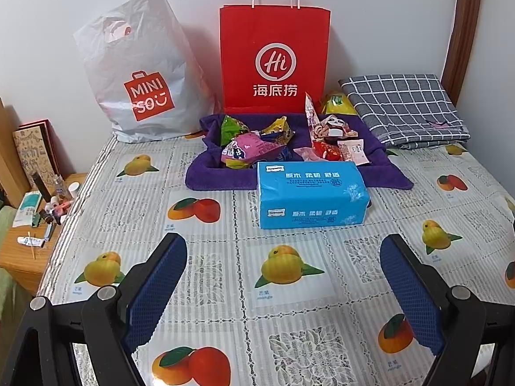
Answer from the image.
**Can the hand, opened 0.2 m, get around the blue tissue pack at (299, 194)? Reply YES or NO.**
YES

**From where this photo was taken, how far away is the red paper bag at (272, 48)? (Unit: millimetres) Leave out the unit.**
516

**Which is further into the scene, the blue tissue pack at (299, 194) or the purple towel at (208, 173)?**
purple towel

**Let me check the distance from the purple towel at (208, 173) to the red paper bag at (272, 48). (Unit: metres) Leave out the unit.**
0.28

